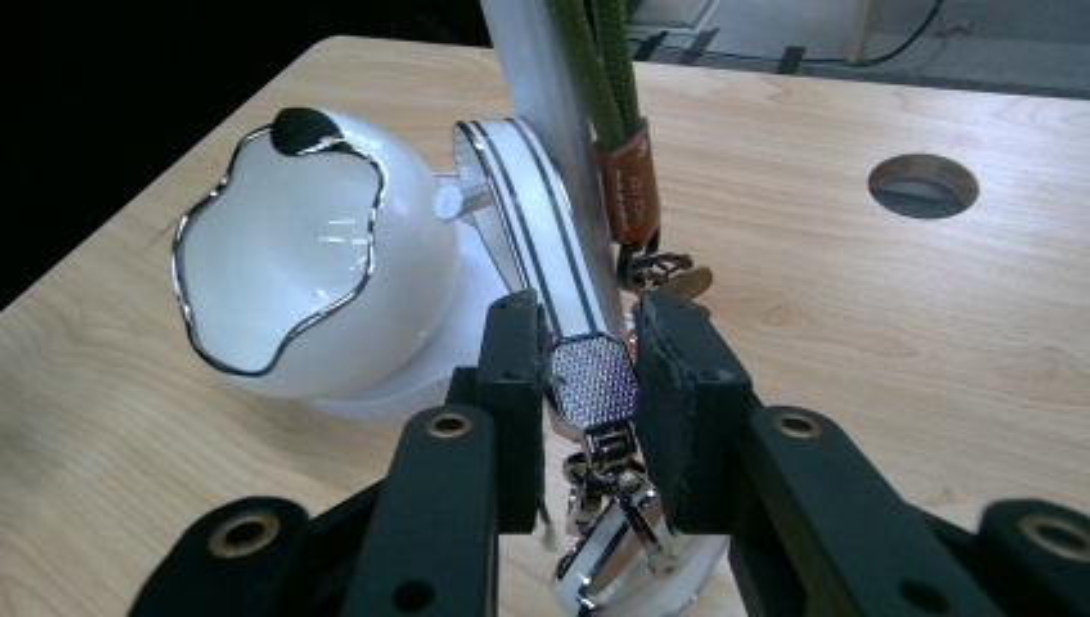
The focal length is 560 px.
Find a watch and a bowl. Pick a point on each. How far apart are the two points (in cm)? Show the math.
Watch: pixel (592, 384), depth: about 10.0 cm
Bowl: pixel (302, 271), depth: about 30.5 cm
Difference across the image: about 14.5 cm
Depth difference = 30.5 - 10.0 = 20.5 cm
Total distance = sqrt(difference across the image^2 + depth difference^2) = sqrt(14.5^2 + 20.5^2) = 25.1 cm
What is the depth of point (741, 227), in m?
0.301
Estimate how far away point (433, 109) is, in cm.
43.8
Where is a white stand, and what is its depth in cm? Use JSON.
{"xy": [548, 142], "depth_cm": 14.2}
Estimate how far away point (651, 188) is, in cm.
16.4
